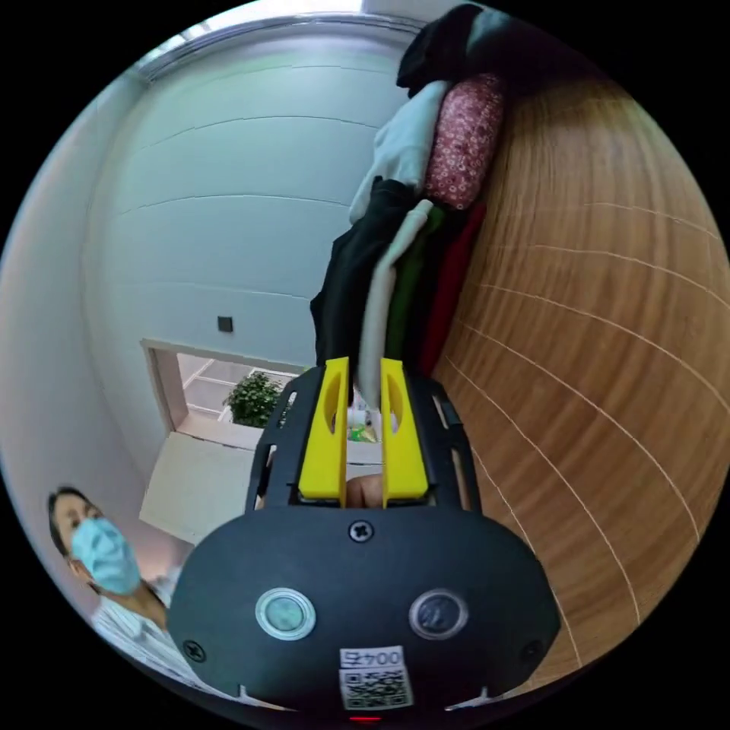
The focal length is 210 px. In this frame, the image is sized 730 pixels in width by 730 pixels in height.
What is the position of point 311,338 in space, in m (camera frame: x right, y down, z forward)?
(-0.327, -0.199, 1.259)

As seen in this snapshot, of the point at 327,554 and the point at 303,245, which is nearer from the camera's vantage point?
the point at 327,554

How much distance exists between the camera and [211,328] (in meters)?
1.14

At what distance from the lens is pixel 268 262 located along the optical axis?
1044 millimetres

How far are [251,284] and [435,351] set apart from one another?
3.813ft

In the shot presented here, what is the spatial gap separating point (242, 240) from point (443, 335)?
4.086 ft

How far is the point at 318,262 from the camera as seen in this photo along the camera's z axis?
1.09 m

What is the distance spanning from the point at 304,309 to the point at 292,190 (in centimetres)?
71.0

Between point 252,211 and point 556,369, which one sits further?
point 252,211

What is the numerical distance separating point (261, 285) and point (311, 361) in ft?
1.82

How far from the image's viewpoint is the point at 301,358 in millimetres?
1311

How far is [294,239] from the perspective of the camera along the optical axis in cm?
101.1

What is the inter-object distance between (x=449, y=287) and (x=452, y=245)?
74 millimetres

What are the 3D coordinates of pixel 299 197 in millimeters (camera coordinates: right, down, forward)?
(-365, -957, 912)

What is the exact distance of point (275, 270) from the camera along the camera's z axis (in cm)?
106.8

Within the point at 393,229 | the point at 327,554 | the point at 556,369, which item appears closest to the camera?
the point at 327,554

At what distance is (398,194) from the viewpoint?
0.878ft

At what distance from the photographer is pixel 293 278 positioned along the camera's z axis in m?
1.10

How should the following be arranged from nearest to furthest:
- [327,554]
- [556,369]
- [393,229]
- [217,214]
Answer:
[327,554] → [556,369] → [393,229] → [217,214]

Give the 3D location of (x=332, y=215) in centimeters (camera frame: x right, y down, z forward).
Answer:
(-18.0, -85.4, 98.5)

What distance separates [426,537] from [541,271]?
26.7 cm

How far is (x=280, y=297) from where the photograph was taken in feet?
3.73

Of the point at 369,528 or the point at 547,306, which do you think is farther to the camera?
the point at 547,306
